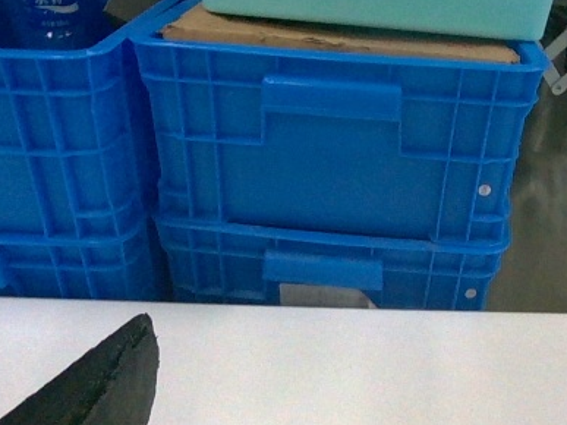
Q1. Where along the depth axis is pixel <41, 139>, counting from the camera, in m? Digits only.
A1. 0.456

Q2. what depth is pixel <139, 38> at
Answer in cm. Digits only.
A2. 45.0

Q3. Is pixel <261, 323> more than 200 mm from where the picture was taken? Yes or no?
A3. Yes

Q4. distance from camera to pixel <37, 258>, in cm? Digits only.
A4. 51.6

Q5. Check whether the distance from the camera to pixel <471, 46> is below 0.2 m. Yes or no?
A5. No

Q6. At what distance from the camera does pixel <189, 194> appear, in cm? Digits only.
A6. 50.7

